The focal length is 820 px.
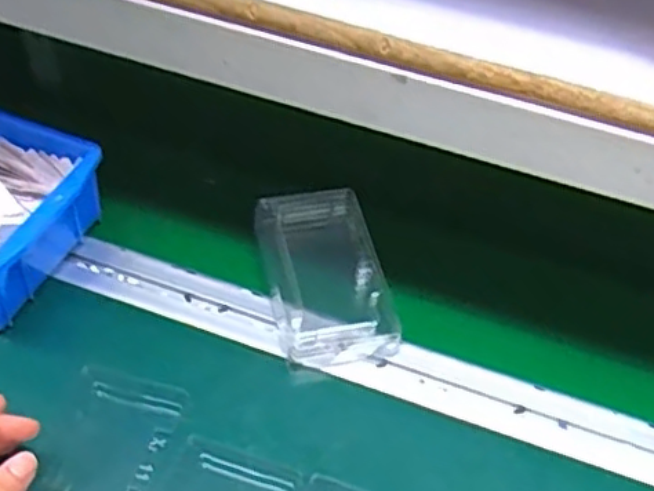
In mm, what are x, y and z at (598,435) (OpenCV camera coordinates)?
(173, 121, 522)

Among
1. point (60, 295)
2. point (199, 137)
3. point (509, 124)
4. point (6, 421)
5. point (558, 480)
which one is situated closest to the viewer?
point (6, 421)

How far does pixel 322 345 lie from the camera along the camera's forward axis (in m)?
0.54

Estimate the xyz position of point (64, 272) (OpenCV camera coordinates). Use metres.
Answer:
(-0.182, 0.019, 0.569)

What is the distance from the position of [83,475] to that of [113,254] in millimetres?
175

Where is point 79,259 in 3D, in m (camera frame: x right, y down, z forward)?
(-0.176, 0.011, 0.584)

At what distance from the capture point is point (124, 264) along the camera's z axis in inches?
23.30

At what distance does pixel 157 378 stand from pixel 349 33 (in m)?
0.25

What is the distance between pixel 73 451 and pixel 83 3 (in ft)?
0.84

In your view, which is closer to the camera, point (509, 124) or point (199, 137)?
point (199, 137)

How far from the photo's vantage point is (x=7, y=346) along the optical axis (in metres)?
0.53

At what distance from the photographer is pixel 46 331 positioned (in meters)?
0.53

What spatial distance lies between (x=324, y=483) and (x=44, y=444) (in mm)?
170

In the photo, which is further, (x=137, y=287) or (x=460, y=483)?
(x=137, y=287)

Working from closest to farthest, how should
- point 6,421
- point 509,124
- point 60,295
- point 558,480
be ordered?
point 6,421 → point 558,480 → point 60,295 → point 509,124

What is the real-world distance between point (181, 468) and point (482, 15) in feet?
1.00

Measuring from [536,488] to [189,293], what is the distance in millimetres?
262

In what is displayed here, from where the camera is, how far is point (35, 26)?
0.46 m

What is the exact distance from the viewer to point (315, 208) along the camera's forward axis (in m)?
0.60

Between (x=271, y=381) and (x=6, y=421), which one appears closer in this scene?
(x=6, y=421)

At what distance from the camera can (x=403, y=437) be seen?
503mm

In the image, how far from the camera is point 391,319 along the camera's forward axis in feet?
1.75

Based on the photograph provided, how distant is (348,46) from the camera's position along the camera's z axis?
397 mm
